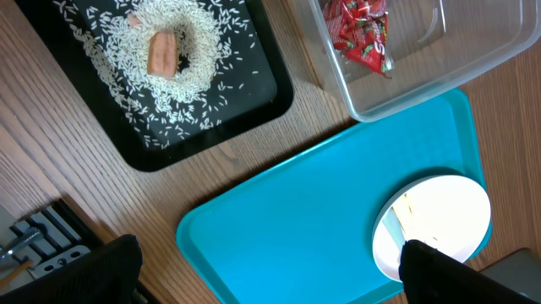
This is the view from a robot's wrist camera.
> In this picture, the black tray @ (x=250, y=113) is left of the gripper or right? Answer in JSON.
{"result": "left"}
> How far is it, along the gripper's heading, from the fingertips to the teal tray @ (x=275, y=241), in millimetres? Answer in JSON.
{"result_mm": 220}
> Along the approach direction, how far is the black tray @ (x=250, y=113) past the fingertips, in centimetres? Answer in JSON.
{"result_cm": 23.2}
